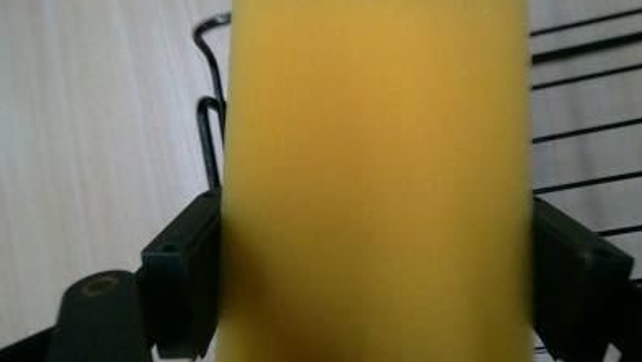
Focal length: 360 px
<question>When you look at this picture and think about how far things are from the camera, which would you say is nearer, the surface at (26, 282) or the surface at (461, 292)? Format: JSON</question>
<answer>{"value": "surface at (461, 292)"}</answer>
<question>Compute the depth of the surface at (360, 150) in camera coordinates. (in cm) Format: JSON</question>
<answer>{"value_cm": 6.5}</answer>
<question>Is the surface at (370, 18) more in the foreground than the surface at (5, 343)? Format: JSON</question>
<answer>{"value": true}</answer>
